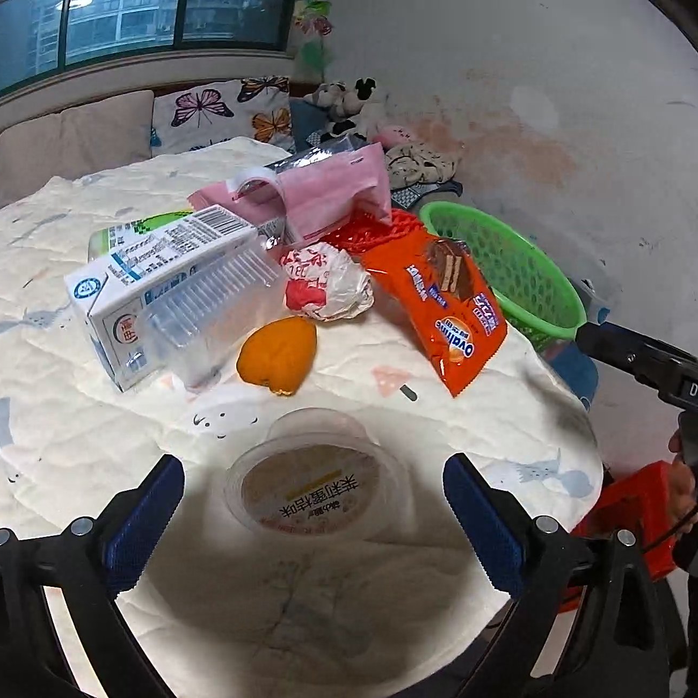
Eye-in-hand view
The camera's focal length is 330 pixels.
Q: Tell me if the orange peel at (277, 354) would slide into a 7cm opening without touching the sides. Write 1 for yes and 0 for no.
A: 1
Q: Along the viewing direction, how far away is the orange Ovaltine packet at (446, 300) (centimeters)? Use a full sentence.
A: From where the picture was taken, the orange Ovaltine packet at (446, 300) is about 20.8cm away.
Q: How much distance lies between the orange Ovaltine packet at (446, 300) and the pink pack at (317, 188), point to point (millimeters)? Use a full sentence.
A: Measured in 3D, the distance from the orange Ovaltine packet at (446, 300) to the pink pack at (317, 188) is 112mm.
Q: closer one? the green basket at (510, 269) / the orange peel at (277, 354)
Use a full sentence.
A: In this photo, of the green basket at (510, 269) and the orange peel at (277, 354), the one closer to the camera is the orange peel.
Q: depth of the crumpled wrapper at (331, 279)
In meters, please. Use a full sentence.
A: The distance between the lens and the crumpled wrapper at (331, 279) is 0.187m.
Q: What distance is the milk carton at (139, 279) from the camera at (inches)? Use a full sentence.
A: Relative to the camera, the milk carton at (139, 279) sits at a depth of 5.4in.
